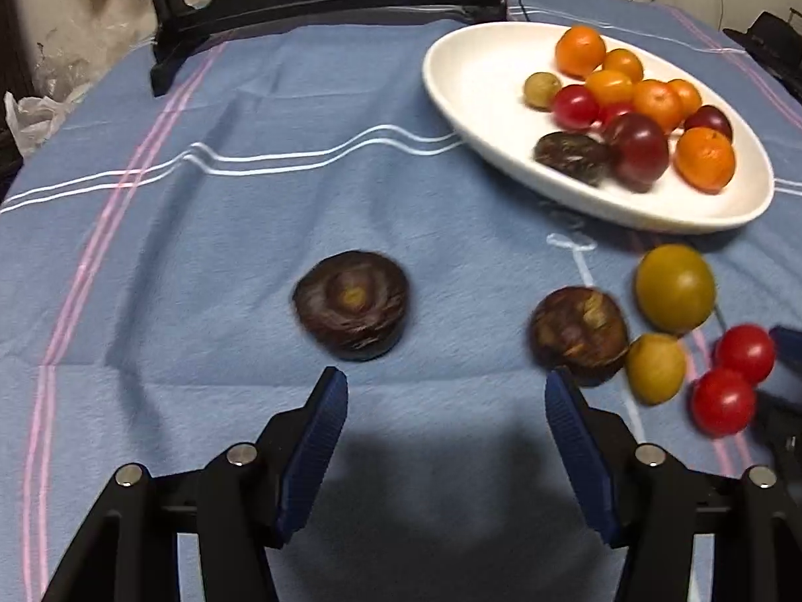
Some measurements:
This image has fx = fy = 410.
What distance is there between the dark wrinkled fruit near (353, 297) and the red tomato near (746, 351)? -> 16.8cm
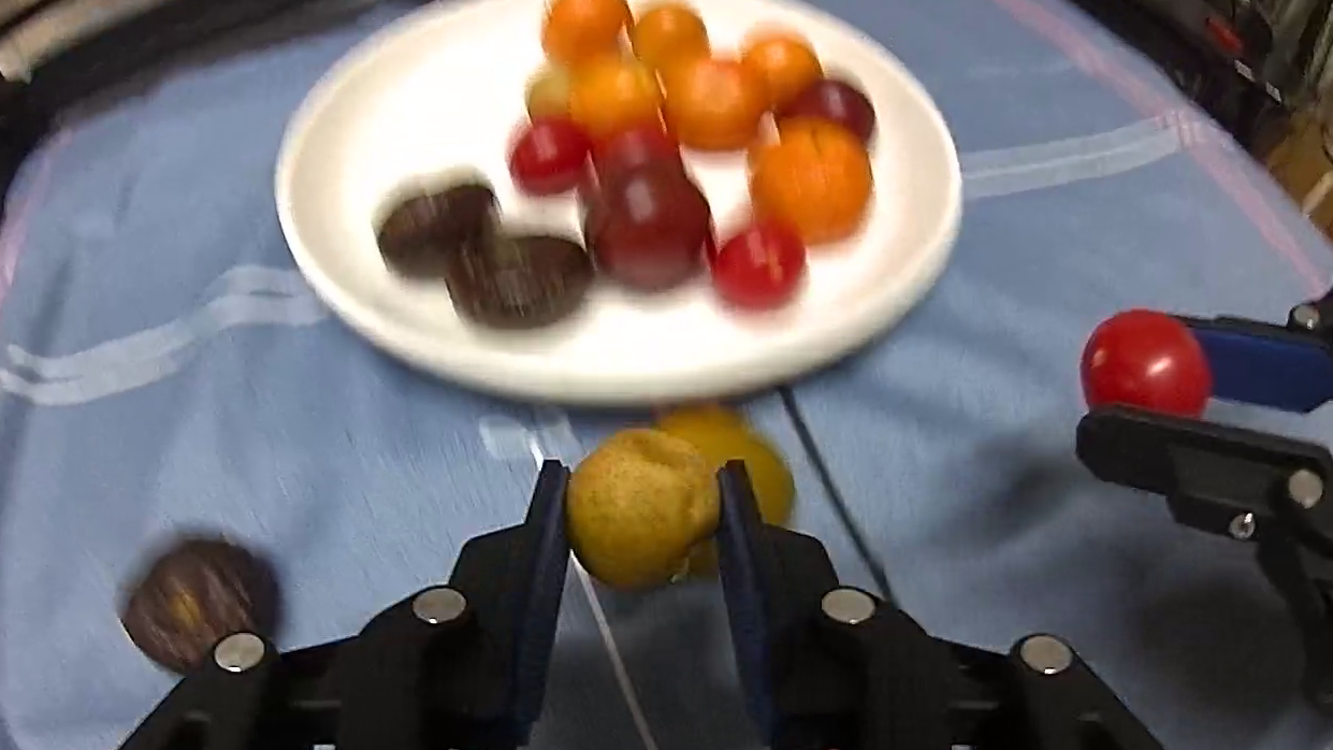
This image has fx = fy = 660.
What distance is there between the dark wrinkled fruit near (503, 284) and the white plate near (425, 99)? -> 13.9cm
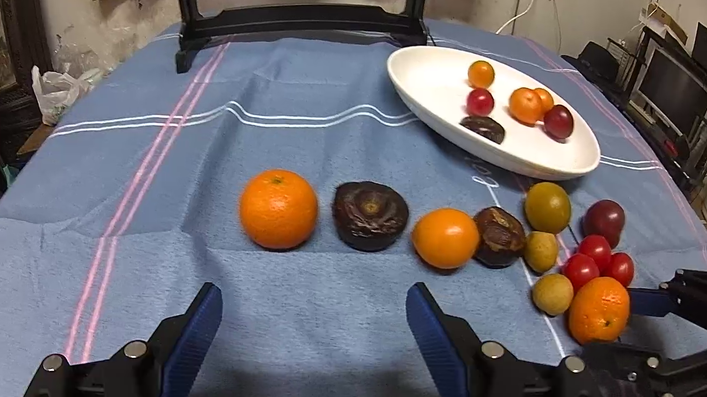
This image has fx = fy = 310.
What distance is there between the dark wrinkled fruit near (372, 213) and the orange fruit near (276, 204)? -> 5.4cm
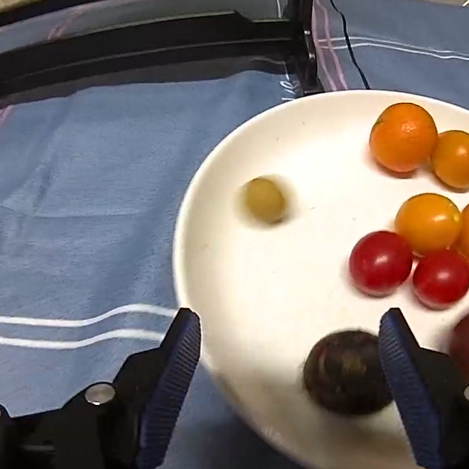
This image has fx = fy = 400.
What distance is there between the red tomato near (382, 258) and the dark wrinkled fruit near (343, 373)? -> 5.9cm
